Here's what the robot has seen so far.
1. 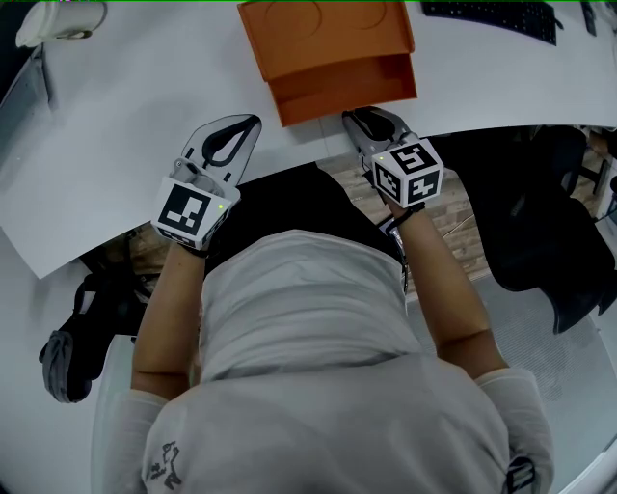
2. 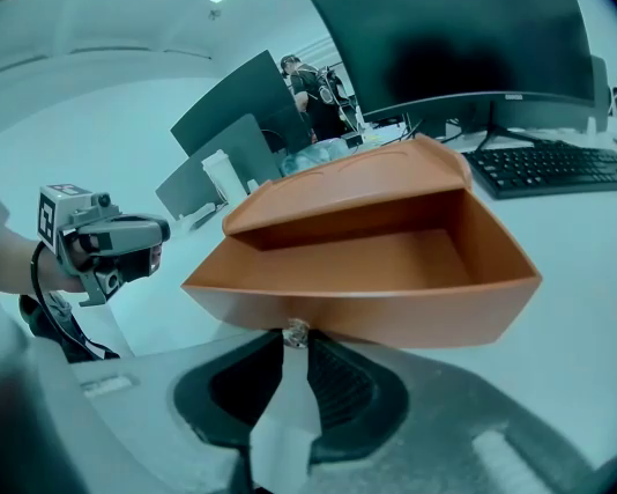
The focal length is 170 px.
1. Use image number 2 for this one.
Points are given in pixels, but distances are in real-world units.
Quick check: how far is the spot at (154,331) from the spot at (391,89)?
574 millimetres
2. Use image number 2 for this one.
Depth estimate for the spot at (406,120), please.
369 millimetres
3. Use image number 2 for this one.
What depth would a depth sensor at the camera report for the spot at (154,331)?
214 millimetres
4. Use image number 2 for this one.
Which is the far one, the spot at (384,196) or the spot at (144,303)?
the spot at (144,303)
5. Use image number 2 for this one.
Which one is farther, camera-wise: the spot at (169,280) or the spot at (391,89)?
the spot at (169,280)
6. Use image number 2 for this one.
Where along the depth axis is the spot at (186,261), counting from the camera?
387 millimetres
